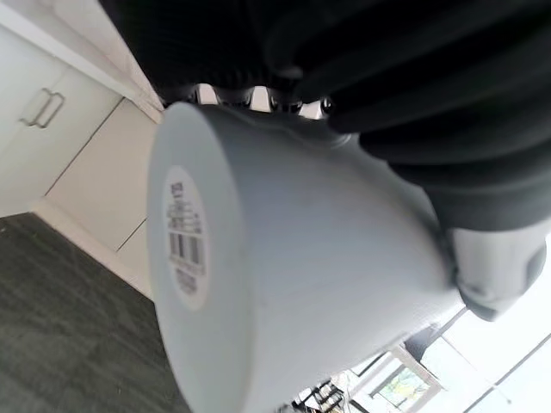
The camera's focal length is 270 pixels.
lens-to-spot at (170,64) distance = 7 centimetres
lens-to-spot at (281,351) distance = 7 centimetres
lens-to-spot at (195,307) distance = 9 centimetres
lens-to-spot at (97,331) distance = 105 centimetres
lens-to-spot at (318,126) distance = 8 centimetres
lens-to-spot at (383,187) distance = 8 centimetres
